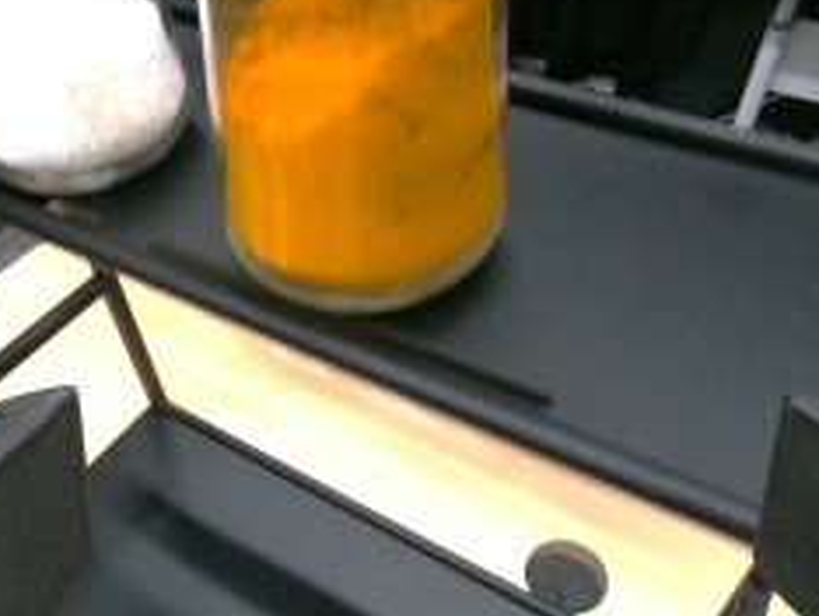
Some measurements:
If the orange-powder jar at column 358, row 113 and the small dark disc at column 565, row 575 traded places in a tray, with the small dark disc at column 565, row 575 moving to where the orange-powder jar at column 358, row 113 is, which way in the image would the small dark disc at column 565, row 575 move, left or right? left
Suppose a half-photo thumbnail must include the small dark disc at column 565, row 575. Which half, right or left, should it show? right
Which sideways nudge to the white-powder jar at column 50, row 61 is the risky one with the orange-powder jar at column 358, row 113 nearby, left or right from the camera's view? right
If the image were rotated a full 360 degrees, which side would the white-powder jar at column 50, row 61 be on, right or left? left
